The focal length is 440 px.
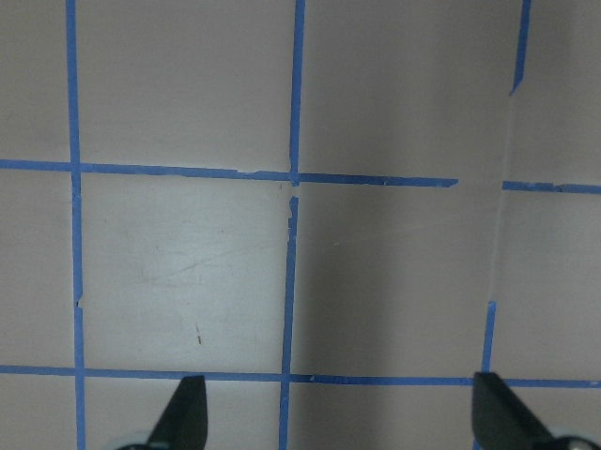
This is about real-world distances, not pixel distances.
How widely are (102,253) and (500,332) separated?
47.0 centimetres

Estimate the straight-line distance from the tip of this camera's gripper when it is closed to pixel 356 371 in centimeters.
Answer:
38.0

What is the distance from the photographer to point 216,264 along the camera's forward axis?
49.5 centimetres

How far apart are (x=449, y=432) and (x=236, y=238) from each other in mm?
353

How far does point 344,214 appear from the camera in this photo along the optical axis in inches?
19.36

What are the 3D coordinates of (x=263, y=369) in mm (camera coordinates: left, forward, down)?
(47, 515, 170)

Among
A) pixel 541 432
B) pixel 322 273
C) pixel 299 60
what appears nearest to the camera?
pixel 541 432

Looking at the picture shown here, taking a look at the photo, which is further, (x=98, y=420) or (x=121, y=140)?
(x=98, y=420)

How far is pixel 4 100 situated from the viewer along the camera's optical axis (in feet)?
1.518

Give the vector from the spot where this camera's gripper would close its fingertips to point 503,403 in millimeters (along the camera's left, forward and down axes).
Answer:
(-44, -37, -7)

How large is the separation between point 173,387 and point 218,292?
0.424 ft

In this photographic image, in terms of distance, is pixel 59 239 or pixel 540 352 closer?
pixel 59 239

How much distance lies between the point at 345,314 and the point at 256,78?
0.283 m

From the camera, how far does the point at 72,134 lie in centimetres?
47.0

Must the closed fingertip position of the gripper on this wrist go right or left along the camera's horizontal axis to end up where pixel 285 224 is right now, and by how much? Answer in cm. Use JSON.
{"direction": "left", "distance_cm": 3.2}

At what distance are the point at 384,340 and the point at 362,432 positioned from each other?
120 mm

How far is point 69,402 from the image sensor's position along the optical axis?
1.684 feet

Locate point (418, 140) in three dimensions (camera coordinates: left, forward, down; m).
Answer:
(-0.128, 0.483, -0.096)

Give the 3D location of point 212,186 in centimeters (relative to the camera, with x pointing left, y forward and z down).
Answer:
(10.0, 48.3, -4.5)

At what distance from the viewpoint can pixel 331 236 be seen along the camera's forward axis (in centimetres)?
49.5

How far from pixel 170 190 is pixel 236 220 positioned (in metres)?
0.079

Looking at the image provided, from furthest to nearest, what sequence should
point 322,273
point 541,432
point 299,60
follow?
1. point 322,273
2. point 299,60
3. point 541,432

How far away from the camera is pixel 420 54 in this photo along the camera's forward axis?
470mm

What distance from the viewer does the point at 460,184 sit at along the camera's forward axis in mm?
491

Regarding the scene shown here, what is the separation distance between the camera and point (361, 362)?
20.37 inches

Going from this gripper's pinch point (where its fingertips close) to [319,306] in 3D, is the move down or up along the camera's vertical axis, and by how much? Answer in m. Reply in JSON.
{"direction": "down", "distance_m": 0.035}

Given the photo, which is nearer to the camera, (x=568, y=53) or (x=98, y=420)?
(x=568, y=53)
